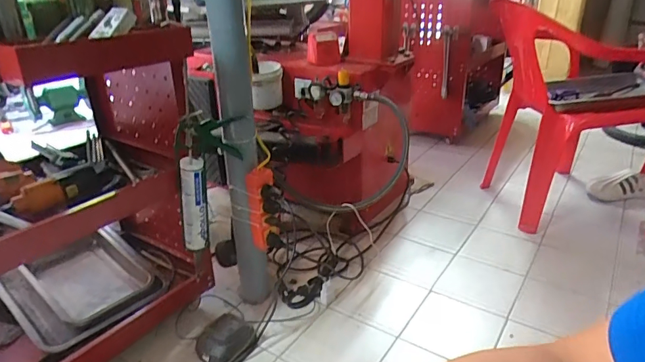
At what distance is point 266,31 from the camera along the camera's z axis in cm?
142.2

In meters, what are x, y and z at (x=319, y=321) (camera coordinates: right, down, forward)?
(-0.007, 0.338, 1.091)

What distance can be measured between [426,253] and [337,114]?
49.1cm

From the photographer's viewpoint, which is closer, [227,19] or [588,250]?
[227,19]

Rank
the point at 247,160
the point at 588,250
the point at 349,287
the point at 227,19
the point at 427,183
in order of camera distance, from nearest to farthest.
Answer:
the point at 227,19 < the point at 247,160 < the point at 349,287 < the point at 588,250 < the point at 427,183

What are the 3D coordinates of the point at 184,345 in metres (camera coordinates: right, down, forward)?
(-0.315, 0.376, 1.032)

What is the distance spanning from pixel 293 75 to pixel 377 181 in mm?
470

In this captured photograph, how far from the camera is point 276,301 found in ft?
3.648

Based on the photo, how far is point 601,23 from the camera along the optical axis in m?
2.386

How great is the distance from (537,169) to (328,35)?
71.0 centimetres

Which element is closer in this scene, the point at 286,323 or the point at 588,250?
the point at 286,323

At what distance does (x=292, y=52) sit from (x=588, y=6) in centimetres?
161.8

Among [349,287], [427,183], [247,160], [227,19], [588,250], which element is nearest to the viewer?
[227,19]

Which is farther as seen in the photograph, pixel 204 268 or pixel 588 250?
pixel 588 250

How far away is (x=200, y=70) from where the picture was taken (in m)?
1.415

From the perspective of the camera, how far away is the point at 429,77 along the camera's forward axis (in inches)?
74.55

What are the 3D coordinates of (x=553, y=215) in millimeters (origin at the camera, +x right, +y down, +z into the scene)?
(740, 110, 1452)

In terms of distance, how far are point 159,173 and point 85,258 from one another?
0.305 metres

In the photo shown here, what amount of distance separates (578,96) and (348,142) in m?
0.653

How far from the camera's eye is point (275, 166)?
48.74 inches

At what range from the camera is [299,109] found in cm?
128.4

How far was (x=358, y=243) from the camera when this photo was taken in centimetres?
137.2

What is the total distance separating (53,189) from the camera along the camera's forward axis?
865mm
